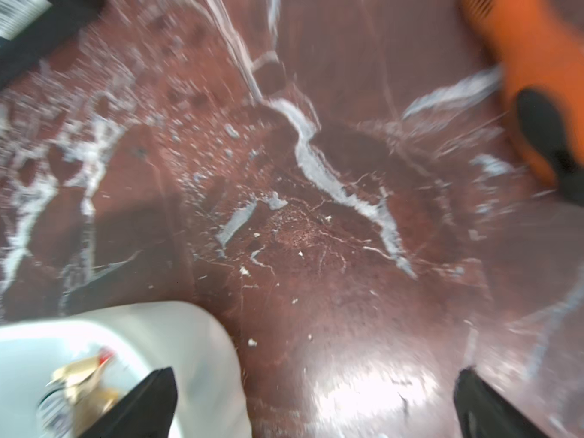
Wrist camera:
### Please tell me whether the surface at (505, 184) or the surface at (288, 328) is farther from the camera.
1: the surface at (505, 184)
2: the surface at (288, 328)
2

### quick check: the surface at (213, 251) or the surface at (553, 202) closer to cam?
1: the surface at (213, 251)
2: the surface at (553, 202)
2

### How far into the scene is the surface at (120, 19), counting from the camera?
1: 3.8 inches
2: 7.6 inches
2

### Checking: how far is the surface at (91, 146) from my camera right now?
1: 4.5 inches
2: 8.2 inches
2

